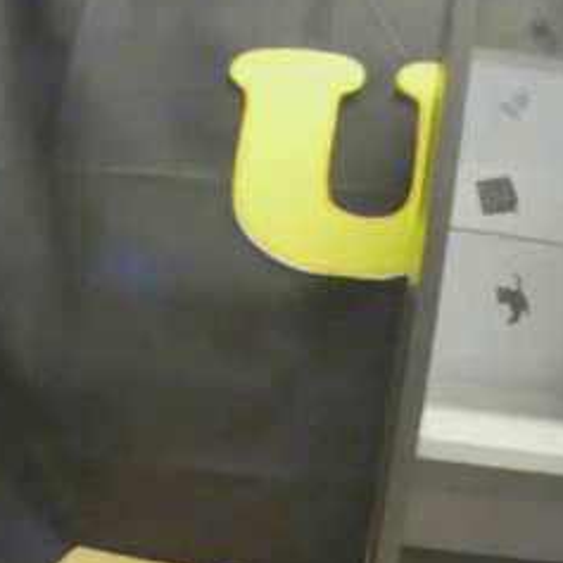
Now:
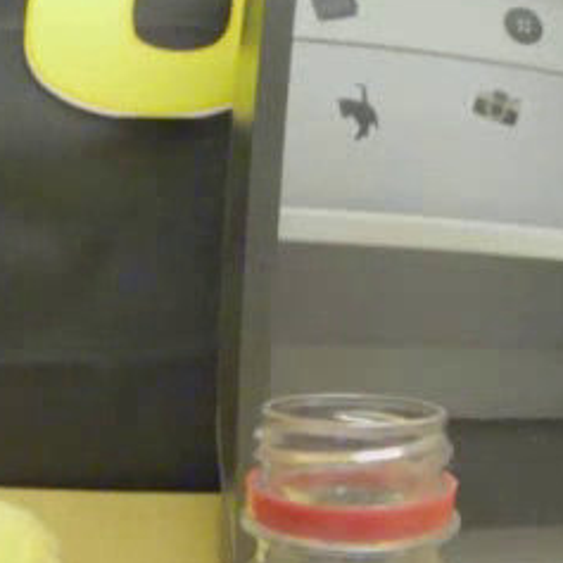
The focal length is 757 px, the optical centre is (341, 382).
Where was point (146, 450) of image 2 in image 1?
[310, 554]
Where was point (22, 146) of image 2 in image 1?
[228, 286]
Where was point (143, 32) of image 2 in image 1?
[335, 195]
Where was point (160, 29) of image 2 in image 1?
[349, 194]
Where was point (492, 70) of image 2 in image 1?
out of view
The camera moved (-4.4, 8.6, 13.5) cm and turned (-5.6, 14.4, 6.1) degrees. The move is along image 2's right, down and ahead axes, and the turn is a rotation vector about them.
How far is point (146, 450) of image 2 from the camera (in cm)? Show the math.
In image 1: (310, 554)
Lens distortion: too large to triangulate
Estimated depth ≈ 79.7 cm
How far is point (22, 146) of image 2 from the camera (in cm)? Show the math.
In image 1: (228, 286)
Lens distortion: too large to triangulate
Estimated depth ≈ 68.3 cm
